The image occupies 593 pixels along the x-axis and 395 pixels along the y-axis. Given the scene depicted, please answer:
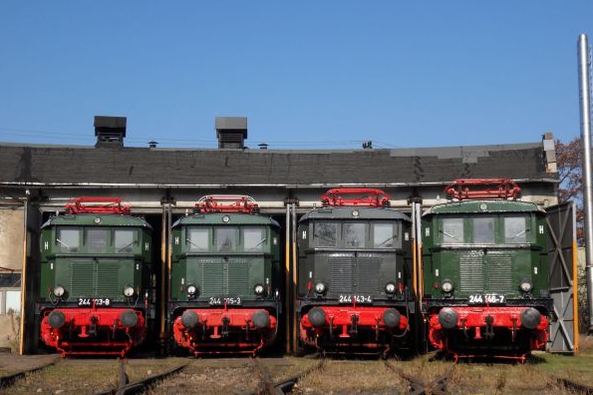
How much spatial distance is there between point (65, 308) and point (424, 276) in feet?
26.3

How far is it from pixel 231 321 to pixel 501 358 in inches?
233

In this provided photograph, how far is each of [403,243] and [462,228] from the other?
4.76 feet

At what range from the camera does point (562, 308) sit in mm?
19754

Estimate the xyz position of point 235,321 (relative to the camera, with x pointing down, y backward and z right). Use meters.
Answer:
(2.68, -17.37, -1.32)

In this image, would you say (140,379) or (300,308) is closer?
(140,379)

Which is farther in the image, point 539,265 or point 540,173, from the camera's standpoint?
point 540,173

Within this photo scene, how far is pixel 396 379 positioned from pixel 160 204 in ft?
40.7

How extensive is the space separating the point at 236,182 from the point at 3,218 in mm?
7544

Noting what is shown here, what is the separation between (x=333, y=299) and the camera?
17391mm

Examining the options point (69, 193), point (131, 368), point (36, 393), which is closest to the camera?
point (36, 393)

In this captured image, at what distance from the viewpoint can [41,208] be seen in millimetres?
22730

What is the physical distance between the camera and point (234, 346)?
18.2 metres

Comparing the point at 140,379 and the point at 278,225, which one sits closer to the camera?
the point at 140,379

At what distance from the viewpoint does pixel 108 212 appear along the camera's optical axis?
19.1 meters

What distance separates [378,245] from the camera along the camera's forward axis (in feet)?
58.3

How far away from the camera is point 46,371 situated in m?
14.8

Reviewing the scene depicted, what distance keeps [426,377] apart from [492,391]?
178cm

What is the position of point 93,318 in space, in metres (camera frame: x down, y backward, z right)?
(2.64, -17.50, -4.43)

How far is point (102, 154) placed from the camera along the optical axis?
84.8 feet

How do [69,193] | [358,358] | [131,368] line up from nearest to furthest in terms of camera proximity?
1. [131,368]
2. [358,358]
3. [69,193]

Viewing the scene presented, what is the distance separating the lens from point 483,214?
17.1 meters

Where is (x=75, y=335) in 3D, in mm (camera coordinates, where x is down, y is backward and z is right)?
(3169, -18434, -5079)
